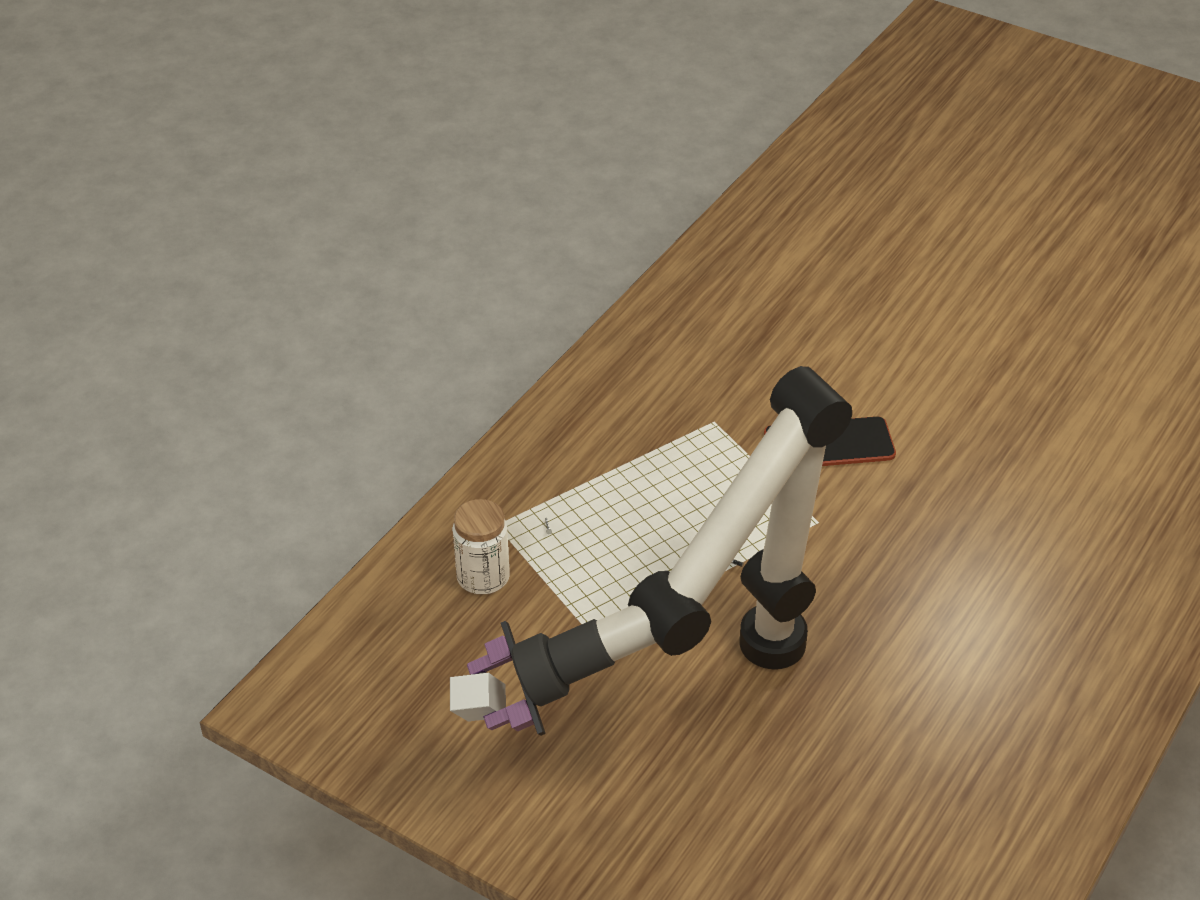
camera to the jar at pixel [481, 546] distance pls
Answer in a sentence. -> The z-distance from the camera to the jar at pixel [481, 546] is 2.18 metres.
Need depth of the block at pixel [476, 695] from the camera. Answer in a sentence. -> The block at pixel [476, 695] lies at roughly 1.90 metres from the camera.
Kindly provide the distance between the block at pixel [476, 695] and the jar at pixel [481, 546]. Answer in a sentence. -> In the real scene, the block at pixel [476, 695] and the jar at pixel [481, 546] are separated by 0.31 metres, point to point.
Tell which is farther away: the point at [429, 2] or the point at [837, 454]. Answer in a sentence. -> Of the point at [429, 2] and the point at [837, 454], the one farther from the camera is the point at [429, 2].
Need to know if the point at [46, 65] is further from the camera than the point at [1011, 841]. (Y/N) -> Y
Which is the closer of the two, the point at [863, 849] or the point at [861, 446]? Answer in a sentence. -> Measured from the camera, the closer of the point at [863, 849] and the point at [861, 446] is the point at [863, 849].
